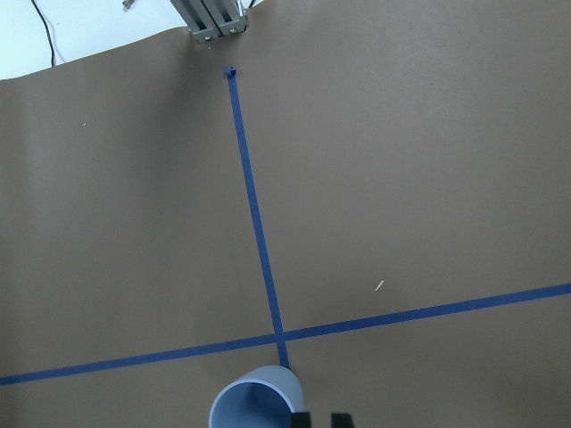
Operator: Say the depth of the point at (269, 397).
A. 18 in
B. 10 in
Robot: A
Operator: How long would a straight line from the point at (231, 195) to the point at (371, 307) be?
A. 5 in
B. 8 in
Robot: B
Operator: From where this photo was taken, how far away is the point at (458, 334)?
A. 4 in
B. 17 in
C. 8 in
Robot: B
